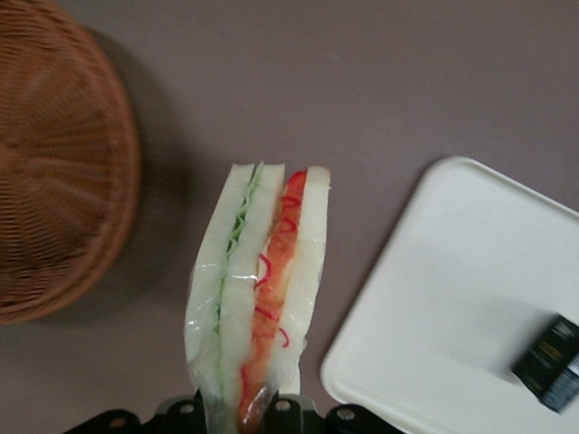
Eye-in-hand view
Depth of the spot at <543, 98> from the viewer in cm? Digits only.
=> 34.2
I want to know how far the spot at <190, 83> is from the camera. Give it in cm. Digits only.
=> 36.2
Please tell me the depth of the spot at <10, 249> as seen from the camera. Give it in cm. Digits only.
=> 38.3
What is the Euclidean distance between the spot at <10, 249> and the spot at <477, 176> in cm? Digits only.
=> 44.6
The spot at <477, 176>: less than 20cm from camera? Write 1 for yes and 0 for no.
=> 0
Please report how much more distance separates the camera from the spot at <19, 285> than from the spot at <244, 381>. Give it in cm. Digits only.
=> 23.7
